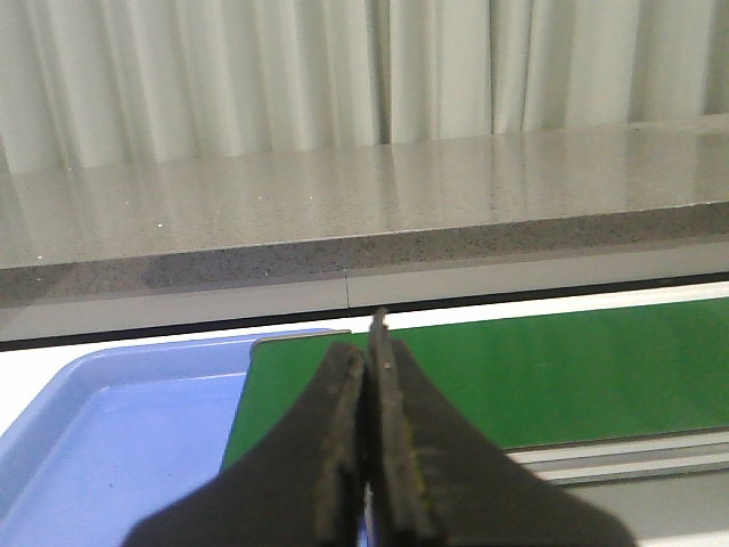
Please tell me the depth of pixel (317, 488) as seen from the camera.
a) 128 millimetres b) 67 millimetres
b
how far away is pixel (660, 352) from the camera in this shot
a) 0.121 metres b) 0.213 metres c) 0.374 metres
c
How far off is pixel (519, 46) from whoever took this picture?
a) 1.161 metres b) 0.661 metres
a
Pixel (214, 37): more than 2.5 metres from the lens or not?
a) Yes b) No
b
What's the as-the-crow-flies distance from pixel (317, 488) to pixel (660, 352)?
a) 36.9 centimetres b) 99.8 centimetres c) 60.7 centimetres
a
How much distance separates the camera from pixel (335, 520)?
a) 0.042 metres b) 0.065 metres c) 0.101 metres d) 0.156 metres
b
